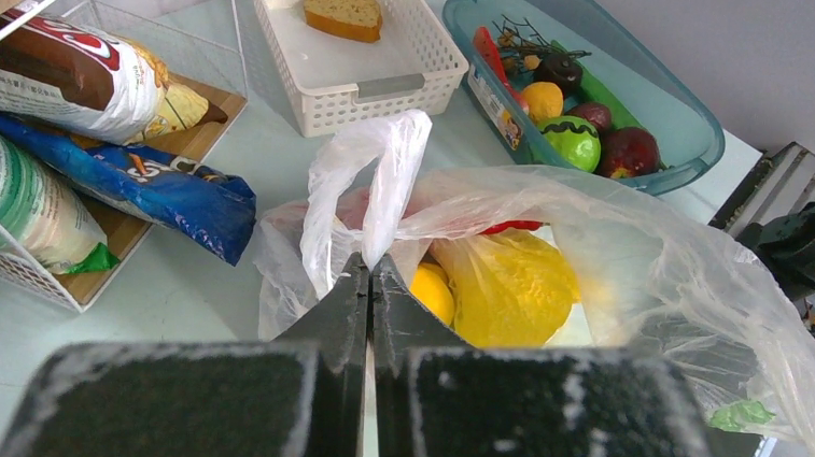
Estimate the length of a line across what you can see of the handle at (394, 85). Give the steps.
Real span ≈ 8.0 cm
Endpoints: (357, 92), (424, 80)
Apparent span = √((424 − 357)² + (92 − 80)²) = 68 px
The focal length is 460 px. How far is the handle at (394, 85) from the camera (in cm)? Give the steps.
Distance = focal length × real span ÷ apparent span = 460 × 8.0 ÷ 68 = 54.1 cm
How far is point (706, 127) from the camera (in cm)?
54.4
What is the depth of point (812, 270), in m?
0.41
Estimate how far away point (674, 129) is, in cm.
58.2
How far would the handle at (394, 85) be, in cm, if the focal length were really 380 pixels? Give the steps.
Distance = focal length × real span ÷ apparent span = 380 × 8.0 ÷ 68 = 44.7 cm
